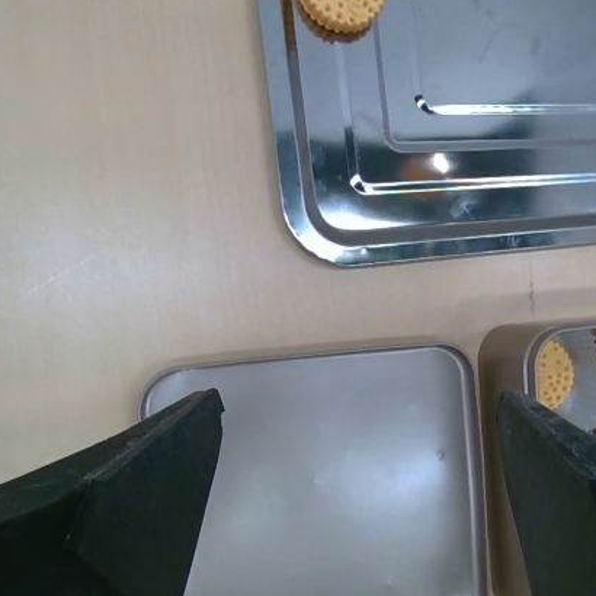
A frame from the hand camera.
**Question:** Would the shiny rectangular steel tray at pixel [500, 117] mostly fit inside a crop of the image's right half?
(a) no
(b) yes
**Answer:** (b) yes

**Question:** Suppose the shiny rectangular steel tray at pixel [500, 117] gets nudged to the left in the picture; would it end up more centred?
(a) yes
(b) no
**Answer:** (a) yes

